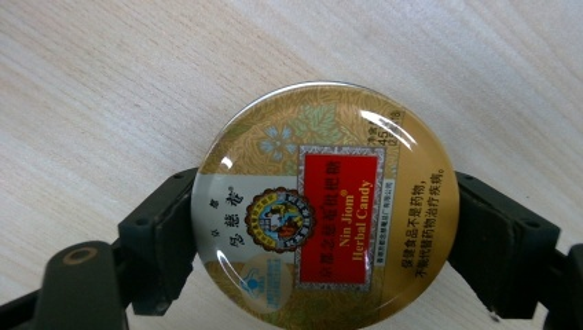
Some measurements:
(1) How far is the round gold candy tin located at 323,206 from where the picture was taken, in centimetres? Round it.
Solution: Roughly 7cm.
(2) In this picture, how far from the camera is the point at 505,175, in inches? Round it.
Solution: Roughly 4in.
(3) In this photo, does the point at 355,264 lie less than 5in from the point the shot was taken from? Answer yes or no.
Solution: Yes.
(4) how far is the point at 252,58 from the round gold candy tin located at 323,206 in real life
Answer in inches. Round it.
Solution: Roughly 2in.
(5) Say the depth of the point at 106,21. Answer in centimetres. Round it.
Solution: Roughly 9cm.
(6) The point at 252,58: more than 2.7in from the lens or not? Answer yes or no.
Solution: Yes.
